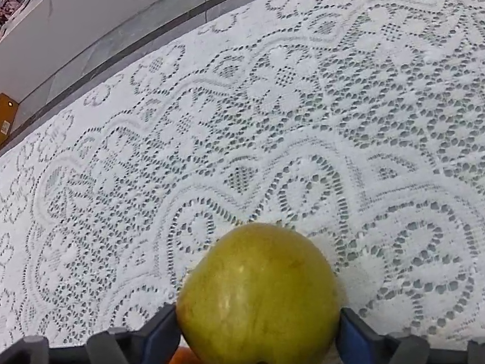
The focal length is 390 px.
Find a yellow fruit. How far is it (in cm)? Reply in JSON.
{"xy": [257, 308], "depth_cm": 11.9}
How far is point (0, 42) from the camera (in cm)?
121.1
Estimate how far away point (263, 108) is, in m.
0.239
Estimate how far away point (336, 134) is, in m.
0.208
